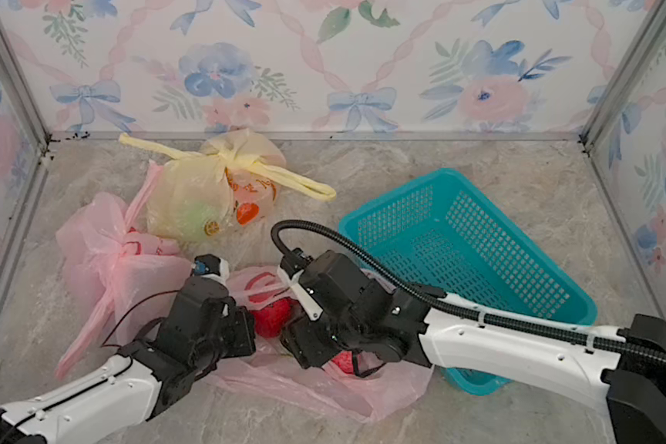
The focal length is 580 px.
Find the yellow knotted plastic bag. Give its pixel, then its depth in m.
(232, 182), 1.044 m
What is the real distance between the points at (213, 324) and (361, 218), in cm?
37.6
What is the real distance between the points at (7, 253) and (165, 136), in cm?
39.0
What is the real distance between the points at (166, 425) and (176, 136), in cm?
60.3
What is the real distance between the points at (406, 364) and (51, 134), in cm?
97.1
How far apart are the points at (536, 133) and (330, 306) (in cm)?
83.4
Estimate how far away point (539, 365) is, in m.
0.506
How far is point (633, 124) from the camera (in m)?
1.146
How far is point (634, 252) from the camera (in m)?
1.114
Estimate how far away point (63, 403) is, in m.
0.516
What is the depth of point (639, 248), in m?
1.122
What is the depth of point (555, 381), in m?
0.503
